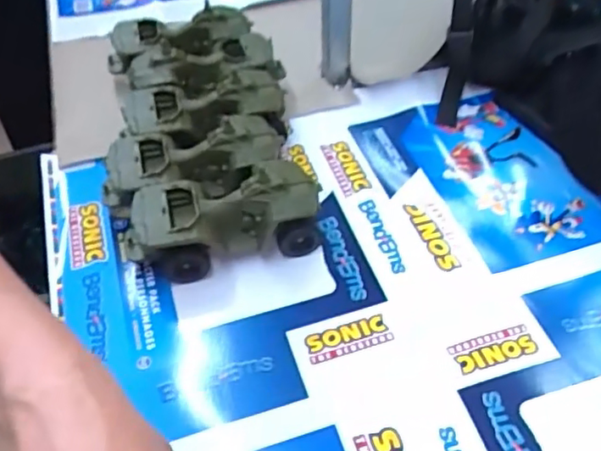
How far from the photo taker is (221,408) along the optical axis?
20.28 inches

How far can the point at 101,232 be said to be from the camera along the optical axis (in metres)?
0.637

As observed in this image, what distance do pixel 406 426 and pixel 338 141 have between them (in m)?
0.362

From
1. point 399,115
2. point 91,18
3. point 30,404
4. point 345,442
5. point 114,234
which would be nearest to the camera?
point 30,404

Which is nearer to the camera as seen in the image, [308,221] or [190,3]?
[308,221]

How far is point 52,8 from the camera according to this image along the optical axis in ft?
3.095

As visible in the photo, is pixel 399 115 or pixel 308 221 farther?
pixel 399 115

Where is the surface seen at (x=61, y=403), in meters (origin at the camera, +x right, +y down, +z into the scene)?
(-0.075, 0.056, 0.189)

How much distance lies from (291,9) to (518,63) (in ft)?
1.182

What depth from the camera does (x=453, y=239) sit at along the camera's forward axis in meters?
0.620

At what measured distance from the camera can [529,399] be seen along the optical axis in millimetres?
504

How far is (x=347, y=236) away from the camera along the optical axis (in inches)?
24.79

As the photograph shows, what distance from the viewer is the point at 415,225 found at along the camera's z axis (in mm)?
637

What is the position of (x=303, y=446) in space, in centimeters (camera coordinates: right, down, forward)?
(0.3, 17.8, 48.6)

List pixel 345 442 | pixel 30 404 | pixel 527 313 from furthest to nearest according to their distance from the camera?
pixel 527 313 → pixel 345 442 → pixel 30 404

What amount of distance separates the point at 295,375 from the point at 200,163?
0.244 meters

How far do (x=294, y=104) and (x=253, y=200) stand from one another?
0.221 m

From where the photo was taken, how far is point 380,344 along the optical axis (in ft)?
1.788

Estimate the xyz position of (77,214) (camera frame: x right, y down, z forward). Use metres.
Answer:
(-0.245, -0.013, 0.661)

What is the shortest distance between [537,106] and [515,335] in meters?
0.319

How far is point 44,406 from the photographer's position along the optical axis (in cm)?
18.7

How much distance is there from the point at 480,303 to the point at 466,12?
365 mm

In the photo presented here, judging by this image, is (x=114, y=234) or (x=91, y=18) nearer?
(x=114, y=234)
